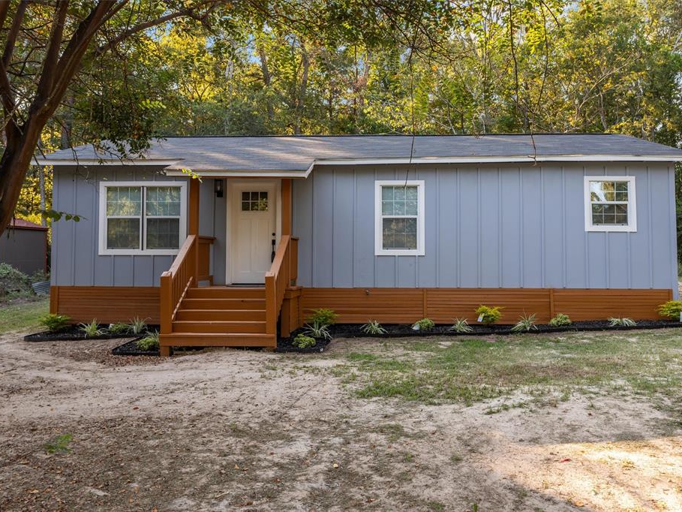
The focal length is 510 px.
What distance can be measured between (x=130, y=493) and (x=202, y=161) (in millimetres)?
6551

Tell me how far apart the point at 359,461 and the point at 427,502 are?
2.12 ft

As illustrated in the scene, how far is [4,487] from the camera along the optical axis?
289 centimetres

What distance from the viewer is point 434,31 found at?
435 cm

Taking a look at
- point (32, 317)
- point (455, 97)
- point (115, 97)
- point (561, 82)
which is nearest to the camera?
point (115, 97)

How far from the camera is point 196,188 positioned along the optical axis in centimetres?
780

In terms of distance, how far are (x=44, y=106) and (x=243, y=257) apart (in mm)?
6797

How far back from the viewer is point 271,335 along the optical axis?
22.9 feet

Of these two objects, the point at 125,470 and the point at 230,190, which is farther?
the point at 230,190

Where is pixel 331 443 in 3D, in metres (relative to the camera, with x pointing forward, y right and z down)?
(3.55, -0.07, 1.31)

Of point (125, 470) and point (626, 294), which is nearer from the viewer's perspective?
point (125, 470)

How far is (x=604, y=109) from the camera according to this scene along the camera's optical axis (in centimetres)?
2151

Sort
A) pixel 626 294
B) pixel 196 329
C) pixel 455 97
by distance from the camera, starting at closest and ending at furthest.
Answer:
pixel 196 329, pixel 626 294, pixel 455 97

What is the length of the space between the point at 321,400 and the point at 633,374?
3299 mm

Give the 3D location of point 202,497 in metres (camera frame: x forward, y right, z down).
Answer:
(2.79, -0.75, 1.31)

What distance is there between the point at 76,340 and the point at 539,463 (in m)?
7.49

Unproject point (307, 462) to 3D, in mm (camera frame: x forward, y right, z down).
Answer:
(3232, -214, 1313)

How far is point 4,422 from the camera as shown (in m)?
4.07

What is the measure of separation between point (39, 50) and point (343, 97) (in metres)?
17.3

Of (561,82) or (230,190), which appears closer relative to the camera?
(230,190)

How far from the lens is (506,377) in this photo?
523 cm

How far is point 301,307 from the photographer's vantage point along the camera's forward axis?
8.91 meters

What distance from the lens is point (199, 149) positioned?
10072mm
